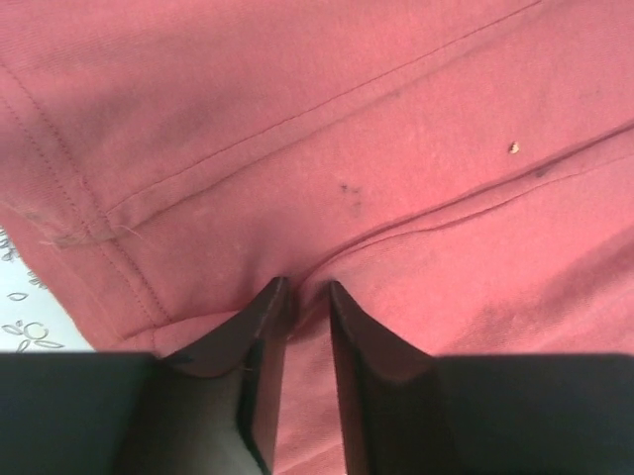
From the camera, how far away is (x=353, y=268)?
0.493 ft

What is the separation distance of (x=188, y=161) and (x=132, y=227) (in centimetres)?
3.1

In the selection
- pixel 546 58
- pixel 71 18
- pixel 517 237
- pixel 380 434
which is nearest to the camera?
pixel 380 434

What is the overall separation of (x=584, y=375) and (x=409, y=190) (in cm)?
11.8

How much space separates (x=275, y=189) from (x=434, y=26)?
7.5cm

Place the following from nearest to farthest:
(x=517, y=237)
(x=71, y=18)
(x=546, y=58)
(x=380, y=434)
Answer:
1. (x=380, y=434)
2. (x=71, y=18)
3. (x=546, y=58)
4. (x=517, y=237)

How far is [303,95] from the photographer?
0.129 m

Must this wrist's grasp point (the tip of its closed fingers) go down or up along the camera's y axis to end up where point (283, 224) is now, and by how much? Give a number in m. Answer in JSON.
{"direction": "up", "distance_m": 0.024}

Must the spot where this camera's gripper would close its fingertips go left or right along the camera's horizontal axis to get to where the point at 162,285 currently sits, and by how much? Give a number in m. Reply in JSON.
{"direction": "left", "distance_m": 0.053}

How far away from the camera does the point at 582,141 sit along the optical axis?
146 millimetres

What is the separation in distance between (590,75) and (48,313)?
0.219 metres

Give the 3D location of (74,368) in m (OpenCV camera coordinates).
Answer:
(-0.020, 0.011, 0.033)

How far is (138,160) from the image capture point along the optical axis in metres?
0.128

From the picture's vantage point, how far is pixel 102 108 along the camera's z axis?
122 millimetres

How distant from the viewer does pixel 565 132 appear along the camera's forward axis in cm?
14.4

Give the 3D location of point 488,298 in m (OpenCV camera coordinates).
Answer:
(0.078, 0.025, 0.168)

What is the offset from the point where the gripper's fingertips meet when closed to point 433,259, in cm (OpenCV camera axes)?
(5.1, -1.1, 0.7)

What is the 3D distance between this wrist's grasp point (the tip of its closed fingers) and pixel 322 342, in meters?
0.029

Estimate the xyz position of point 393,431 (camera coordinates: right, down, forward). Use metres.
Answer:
(0.011, 0.026, 0.052)

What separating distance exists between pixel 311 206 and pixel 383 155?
0.032 meters

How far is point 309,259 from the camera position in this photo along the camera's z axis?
0.149 m

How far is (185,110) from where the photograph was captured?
125 millimetres

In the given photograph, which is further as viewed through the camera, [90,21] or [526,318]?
[526,318]

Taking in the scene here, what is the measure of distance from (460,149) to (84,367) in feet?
0.458

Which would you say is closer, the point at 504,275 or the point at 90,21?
the point at 90,21

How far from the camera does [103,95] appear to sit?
0.396ft
